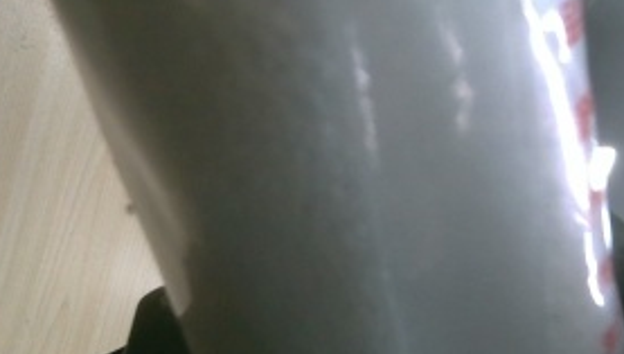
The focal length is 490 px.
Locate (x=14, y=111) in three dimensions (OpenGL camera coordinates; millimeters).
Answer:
(-84, 19, -150)

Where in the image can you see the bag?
(368, 179)

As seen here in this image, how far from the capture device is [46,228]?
172mm

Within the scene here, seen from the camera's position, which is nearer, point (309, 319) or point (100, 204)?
point (309, 319)

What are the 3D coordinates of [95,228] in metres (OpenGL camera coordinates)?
(-0.077, -0.019, -0.186)

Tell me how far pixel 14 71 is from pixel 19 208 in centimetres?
4.3

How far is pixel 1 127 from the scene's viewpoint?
0.490 ft

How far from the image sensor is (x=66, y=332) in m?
0.190

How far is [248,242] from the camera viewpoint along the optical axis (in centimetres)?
5.5

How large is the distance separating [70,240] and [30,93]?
0.054 meters

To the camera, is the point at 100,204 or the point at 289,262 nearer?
the point at 289,262

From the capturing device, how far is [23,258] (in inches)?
6.64

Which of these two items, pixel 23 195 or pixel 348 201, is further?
pixel 23 195

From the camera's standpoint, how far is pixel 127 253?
0.200 m

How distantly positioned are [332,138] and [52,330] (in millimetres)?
174

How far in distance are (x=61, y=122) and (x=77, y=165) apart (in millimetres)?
16

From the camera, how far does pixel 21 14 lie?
0.143 meters

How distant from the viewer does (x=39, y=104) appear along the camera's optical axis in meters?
0.155
